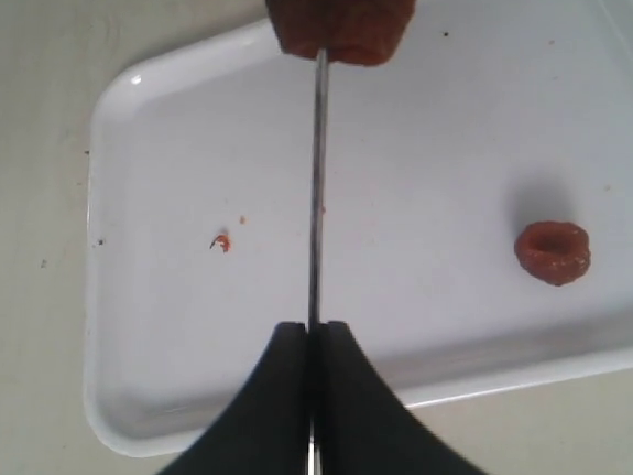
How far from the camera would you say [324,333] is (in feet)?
0.359

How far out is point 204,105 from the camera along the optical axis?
0.861 ft

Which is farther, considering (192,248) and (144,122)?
(144,122)

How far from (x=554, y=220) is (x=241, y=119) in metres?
0.141

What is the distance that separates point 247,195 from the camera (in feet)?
0.781

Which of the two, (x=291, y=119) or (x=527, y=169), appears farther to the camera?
(x=291, y=119)

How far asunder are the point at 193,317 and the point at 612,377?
15.4 cm

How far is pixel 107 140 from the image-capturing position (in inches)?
10.56

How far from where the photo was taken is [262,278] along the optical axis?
223mm

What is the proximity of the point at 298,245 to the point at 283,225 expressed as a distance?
1.2 cm

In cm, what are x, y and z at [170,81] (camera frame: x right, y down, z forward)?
(-7.4, -7.9, 27.0)

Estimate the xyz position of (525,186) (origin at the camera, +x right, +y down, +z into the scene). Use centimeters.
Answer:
(7.9, -1.9, 20.6)

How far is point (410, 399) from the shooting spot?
7.39 inches

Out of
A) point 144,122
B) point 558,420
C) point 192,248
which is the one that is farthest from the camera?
point 144,122

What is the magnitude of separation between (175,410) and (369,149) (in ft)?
0.430

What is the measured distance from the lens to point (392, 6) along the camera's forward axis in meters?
0.098

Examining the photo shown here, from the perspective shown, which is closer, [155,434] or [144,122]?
[155,434]

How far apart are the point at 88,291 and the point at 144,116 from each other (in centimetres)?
9.2

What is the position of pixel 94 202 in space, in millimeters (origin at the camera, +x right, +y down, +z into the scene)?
(-105, -17, 256)

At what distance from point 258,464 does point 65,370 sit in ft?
0.654

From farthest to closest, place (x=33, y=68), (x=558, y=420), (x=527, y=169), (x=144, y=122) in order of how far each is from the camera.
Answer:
(x=33, y=68)
(x=144, y=122)
(x=527, y=169)
(x=558, y=420)

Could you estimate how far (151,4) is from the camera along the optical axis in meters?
0.300

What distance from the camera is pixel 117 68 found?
29.0 cm
